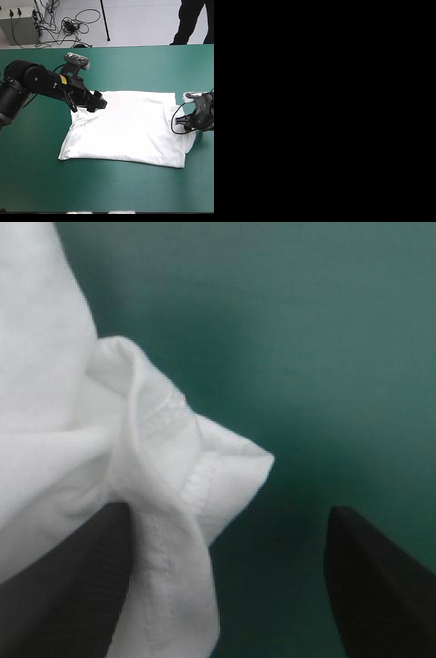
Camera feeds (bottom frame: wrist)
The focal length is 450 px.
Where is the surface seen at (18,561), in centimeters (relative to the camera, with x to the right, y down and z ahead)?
(-5.2, 3.2, 12.2)

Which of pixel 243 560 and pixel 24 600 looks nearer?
pixel 24 600

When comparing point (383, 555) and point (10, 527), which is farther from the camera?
point (10, 527)

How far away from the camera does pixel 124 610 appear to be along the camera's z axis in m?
0.12

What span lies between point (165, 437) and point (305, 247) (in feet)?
0.21

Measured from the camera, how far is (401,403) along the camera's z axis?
0.13 metres

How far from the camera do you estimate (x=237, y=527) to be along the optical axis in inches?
5.37

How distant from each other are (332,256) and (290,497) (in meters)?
0.07

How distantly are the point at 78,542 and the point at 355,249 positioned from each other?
102 millimetres

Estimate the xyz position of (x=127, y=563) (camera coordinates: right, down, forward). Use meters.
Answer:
(-0.023, 0.032, 0.118)

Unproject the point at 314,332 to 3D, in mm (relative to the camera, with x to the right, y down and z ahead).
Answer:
(27, -30, 124)

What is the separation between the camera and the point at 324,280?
0.399ft

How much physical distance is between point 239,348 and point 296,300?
20 mm

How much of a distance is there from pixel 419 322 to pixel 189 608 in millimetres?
100

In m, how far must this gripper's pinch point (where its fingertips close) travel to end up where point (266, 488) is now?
0.02

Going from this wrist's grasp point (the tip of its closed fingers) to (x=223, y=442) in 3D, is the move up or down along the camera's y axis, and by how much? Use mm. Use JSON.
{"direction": "up", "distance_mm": 26}

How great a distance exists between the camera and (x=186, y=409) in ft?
0.38

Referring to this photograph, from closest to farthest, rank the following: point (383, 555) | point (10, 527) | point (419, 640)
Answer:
point (419, 640) → point (383, 555) → point (10, 527)

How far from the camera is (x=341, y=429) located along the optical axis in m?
0.13

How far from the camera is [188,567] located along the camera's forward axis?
118 mm

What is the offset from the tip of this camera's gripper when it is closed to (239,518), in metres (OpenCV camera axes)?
(0.003, -0.003, 0.012)

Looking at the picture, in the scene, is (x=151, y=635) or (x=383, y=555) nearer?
(x=383, y=555)

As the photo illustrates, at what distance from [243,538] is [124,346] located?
0.220ft

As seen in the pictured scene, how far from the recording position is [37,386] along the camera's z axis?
11.0cm

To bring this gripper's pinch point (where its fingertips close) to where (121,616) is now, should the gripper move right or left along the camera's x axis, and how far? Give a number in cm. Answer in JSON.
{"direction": "left", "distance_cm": 2.9}

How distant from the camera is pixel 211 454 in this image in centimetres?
11.9

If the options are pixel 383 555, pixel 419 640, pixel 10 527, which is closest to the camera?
pixel 419 640
